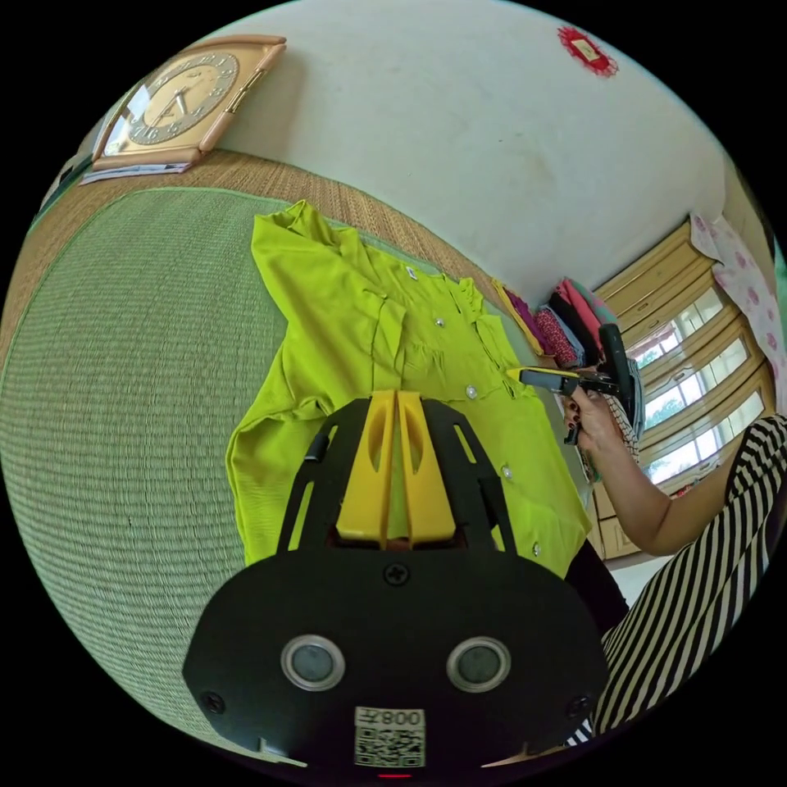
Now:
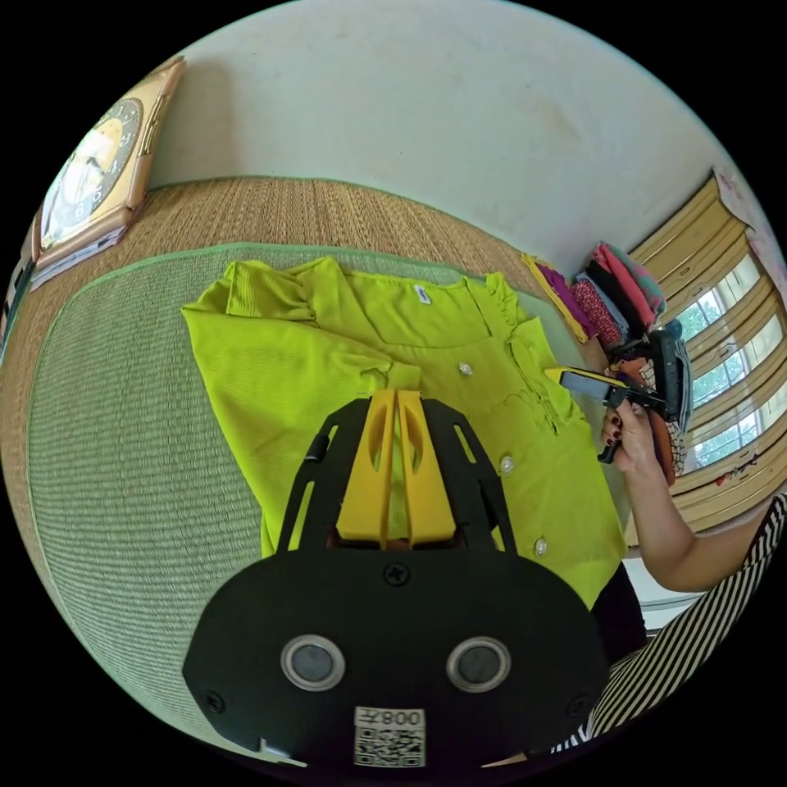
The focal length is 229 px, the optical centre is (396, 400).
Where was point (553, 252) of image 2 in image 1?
[520, 282]
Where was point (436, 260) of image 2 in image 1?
[423, 258]
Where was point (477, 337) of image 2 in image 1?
[449, 310]
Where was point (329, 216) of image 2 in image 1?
[349, 209]
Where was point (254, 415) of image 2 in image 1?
[296, 284]
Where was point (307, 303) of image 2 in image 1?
[337, 246]
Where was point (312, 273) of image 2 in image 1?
[341, 234]
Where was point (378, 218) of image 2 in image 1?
[383, 221]
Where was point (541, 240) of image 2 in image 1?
[510, 270]
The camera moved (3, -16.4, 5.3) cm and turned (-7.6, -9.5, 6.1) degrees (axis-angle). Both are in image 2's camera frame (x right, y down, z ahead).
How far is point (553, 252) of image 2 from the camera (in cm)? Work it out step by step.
Same point in image 1: (520, 282)
Lens distortion: too large to triangulate
Depth by eye ≈ 81.8 cm
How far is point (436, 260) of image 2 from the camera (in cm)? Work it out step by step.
Same point in image 1: (423, 258)
Lens distortion: too large to triangulate
Depth by eye ≈ 42.4 cm
